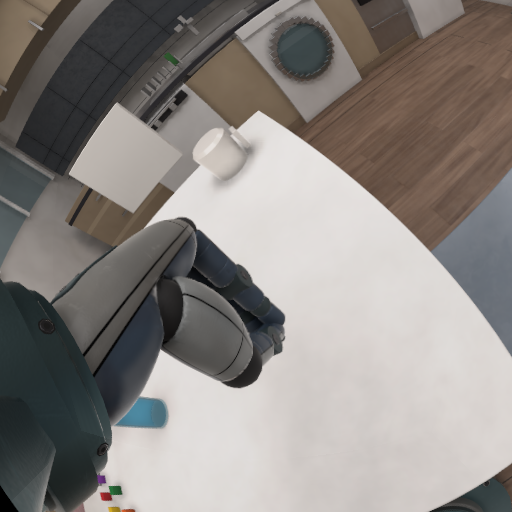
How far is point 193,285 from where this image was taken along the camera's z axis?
0.087m

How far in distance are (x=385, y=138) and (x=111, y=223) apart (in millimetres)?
2027

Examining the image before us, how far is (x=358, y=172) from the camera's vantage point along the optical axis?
129.4 centimetres

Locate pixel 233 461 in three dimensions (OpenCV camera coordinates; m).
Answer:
(-0.031, 0.279, 0.273)

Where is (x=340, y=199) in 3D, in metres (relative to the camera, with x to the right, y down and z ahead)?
(0.121, -0.081, 0.351)

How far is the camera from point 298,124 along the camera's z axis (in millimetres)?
1785

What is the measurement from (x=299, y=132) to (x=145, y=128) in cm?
124.8

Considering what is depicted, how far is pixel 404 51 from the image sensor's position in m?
1.431

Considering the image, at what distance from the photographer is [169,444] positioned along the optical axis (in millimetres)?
350

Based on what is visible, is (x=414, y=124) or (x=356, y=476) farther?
(x=414, y=124)

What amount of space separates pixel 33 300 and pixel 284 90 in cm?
192.0

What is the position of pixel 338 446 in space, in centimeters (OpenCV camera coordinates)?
(8.8, 20.3, 21.3)

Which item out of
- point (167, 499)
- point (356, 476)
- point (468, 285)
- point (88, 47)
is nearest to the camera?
point (356, 476)

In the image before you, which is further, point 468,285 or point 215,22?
point 215,22

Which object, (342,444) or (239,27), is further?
(239,27)

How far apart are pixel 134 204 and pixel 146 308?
1212mm

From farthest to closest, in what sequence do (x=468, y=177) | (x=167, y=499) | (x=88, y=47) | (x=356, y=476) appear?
(x=88, y=47) > (x=468, y=177) > (x=167, y=499) > (x=356, y=476)

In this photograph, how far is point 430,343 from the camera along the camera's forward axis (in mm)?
206

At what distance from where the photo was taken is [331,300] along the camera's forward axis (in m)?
0.298

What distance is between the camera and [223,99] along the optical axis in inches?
59.30

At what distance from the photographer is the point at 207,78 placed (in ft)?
4.498

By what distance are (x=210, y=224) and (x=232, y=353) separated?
0.464 metres

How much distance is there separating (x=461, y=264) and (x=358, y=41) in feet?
6.319
